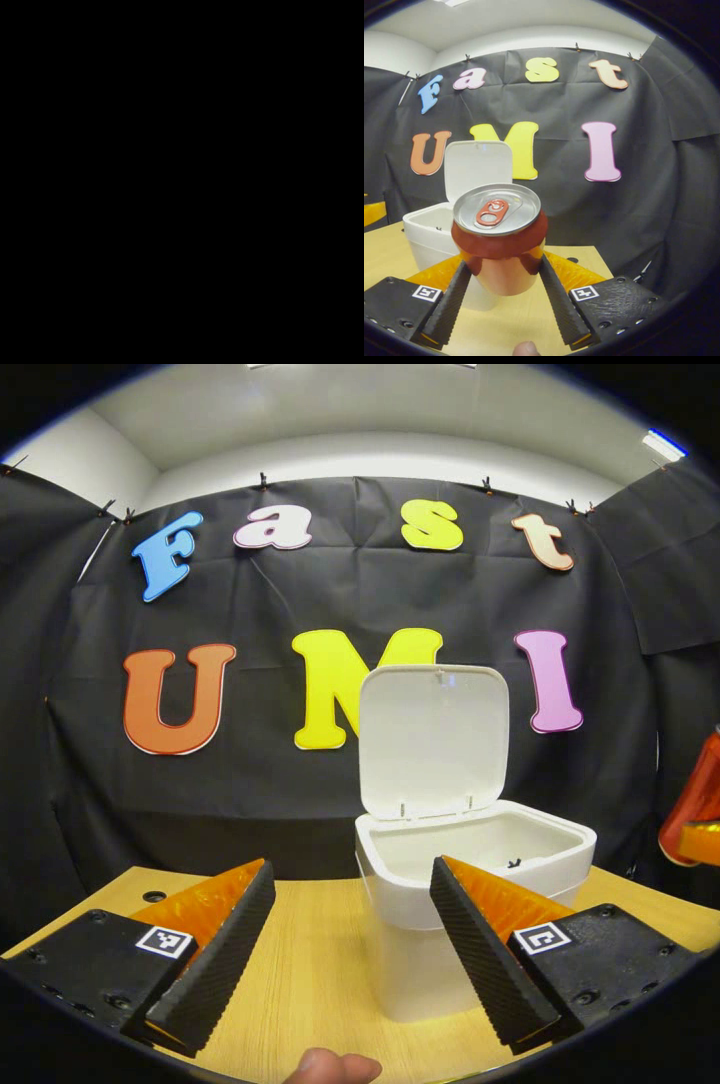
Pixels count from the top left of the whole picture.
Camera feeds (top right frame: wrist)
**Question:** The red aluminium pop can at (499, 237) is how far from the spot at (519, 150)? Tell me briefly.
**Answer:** Around 67.1 centimeters, point to point.

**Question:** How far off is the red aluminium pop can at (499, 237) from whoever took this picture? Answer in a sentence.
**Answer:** The red aluminium pop can at (499, 237) sits about 7.7 centimeters away.

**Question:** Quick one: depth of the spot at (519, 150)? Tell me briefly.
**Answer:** Roughly 71.9 centimeters.

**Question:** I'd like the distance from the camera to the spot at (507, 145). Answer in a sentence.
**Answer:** It's roughly 36.9 centimeters from the lens.

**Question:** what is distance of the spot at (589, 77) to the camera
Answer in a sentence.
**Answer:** The spot at (589, 77) sits about 66.8 centimeters away.

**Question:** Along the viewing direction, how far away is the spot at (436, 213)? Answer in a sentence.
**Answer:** The camera is 31.1 centimeters from the spot at (436, 213).

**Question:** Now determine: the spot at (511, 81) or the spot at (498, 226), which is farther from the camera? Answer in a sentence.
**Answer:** The spot at (511, 81) is further away.

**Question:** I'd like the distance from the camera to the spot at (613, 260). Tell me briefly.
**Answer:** 66.8 centimeters, roughly.

